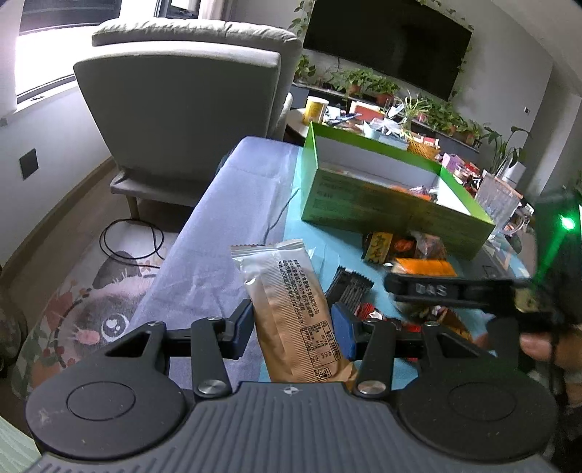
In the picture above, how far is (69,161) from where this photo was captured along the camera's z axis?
2.667 ft

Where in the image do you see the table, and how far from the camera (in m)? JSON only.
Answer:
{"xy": [233, 204], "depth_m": 0.302}

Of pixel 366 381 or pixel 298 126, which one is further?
pixel 298 126

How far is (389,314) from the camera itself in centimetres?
22.8

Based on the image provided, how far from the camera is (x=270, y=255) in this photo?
0.161m

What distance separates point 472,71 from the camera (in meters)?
1.926

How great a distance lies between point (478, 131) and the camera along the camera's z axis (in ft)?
7.374

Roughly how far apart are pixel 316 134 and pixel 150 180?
676 millimetres

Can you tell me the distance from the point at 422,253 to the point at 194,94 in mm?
571

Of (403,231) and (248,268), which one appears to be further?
(403,231)

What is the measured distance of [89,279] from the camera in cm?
69.8

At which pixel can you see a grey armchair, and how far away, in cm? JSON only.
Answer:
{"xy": [182, 106], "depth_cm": 56.1}

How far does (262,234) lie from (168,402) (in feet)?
0.750

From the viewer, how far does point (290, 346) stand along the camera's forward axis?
0.443 ft

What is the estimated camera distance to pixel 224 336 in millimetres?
97

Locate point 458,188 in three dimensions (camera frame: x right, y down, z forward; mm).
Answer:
(286, -95, 396)

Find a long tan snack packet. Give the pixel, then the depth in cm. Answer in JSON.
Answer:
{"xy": [287, 309], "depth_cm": 14.4}

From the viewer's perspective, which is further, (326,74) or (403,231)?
(326,74)

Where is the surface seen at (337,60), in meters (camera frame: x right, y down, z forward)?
(0.431, -1.695, 2.078)

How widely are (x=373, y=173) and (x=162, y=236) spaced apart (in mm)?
760
